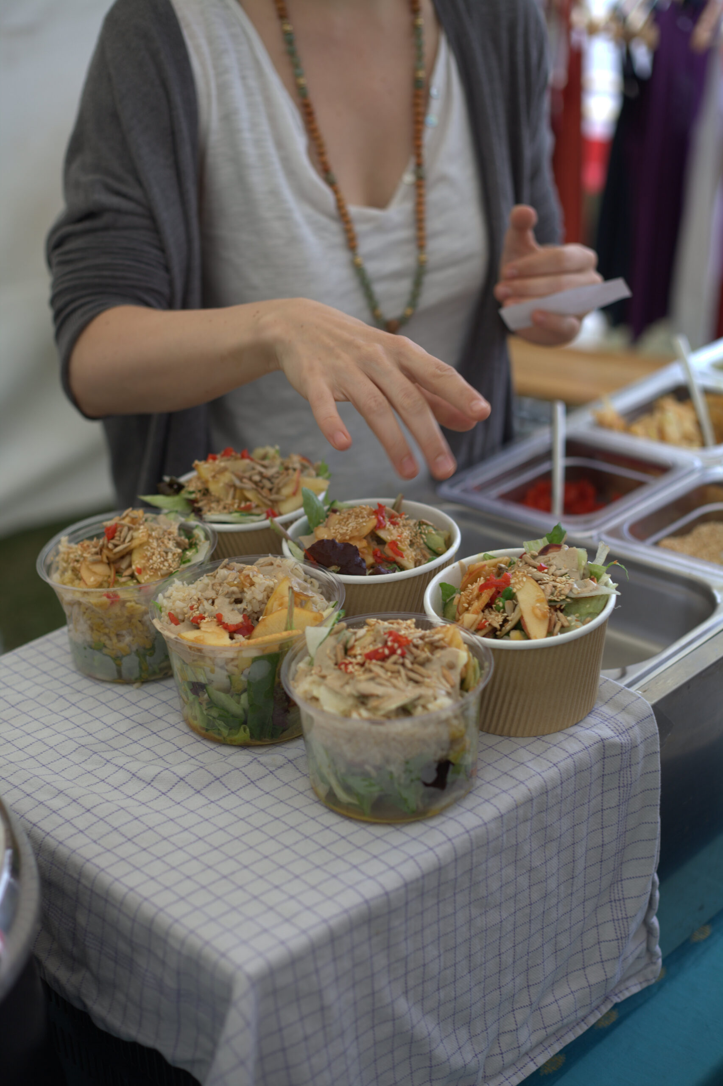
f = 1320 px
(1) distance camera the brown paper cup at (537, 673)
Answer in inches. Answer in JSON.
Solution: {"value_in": 30.4}
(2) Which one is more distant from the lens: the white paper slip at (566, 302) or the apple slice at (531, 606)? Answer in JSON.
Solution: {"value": "white paper slip"}
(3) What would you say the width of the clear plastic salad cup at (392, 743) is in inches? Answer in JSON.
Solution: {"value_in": 4.5}
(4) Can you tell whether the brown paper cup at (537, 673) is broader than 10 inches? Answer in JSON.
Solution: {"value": false}
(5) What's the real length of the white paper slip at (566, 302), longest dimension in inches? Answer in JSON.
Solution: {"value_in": 4.3}
